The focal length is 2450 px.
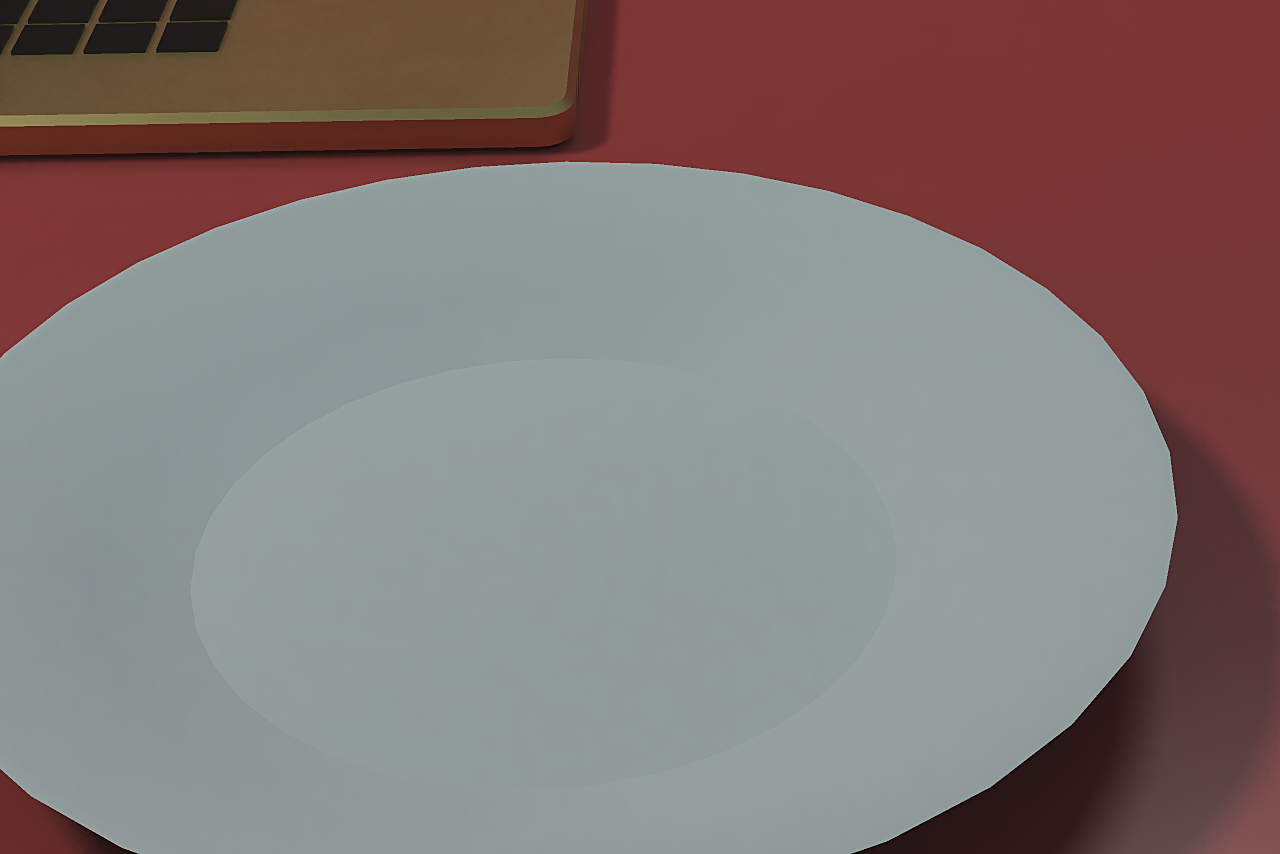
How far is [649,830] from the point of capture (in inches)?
15.40

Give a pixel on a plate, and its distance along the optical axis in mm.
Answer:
(562, 524), 472 mm

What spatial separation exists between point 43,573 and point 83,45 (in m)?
0.231

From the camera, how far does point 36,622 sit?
435mm

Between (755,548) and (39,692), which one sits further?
(755,548)

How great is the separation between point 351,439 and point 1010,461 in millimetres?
133

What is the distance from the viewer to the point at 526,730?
0.424 m

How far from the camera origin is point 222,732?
16.56 inches

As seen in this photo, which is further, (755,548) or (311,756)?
(755,548)

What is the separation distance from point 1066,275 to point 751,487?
0.112 metres

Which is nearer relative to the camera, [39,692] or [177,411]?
[39,692]

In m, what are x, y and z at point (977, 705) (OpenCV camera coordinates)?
(0.056, 0.046, 0.406)

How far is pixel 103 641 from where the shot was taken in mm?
438

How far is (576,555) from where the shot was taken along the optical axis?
464 mm

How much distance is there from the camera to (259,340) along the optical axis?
1.690ft

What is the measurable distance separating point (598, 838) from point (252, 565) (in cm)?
10.8

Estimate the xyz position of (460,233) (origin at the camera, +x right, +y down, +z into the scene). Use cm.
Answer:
(-4.0, -4.3, 53.9)

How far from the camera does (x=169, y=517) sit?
0.474m
